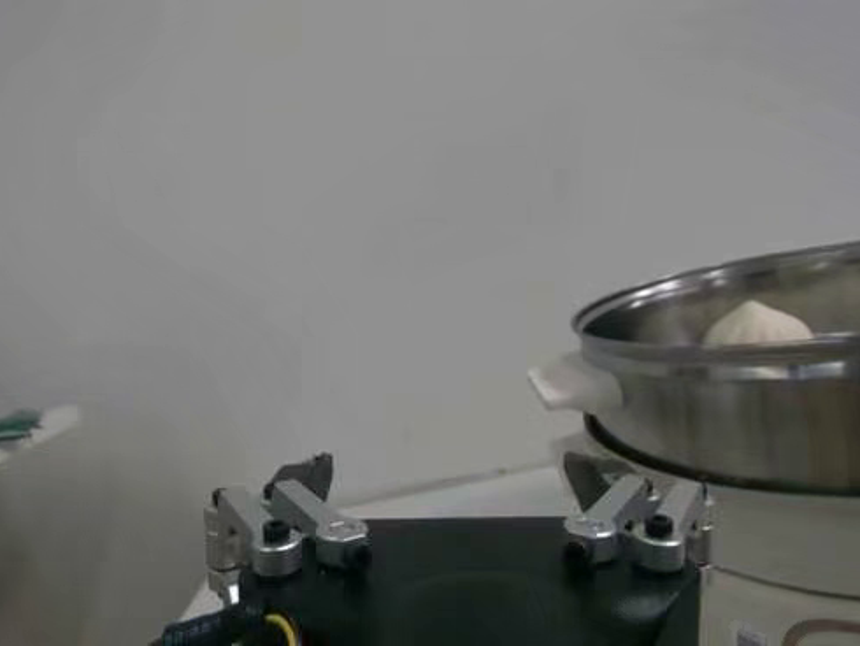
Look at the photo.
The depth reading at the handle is 13.7in.
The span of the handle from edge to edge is 2.2in.
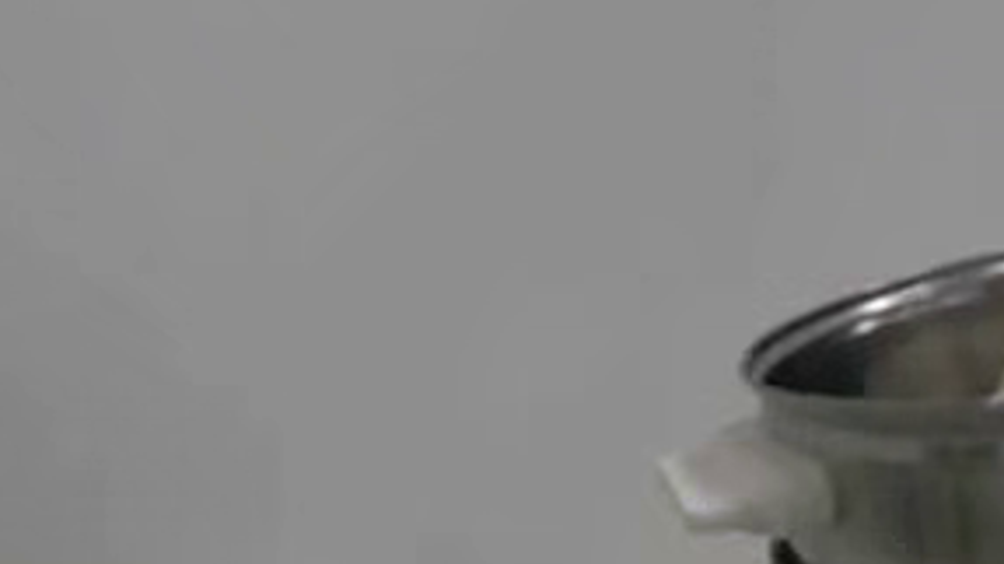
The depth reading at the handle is 14.4in.
